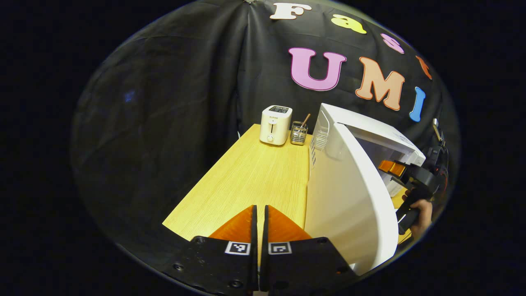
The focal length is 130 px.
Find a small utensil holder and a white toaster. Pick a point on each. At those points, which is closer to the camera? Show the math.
Small utensil holder: at (298, 132), depth: about 60.9 cm
White toaster: at (276, 114), depth: about 52.3 cm
Comparison: 52.3 < 60.9
Answer: white toaster
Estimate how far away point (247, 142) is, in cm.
59.8
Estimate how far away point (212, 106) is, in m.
0.59
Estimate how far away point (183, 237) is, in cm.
19.8
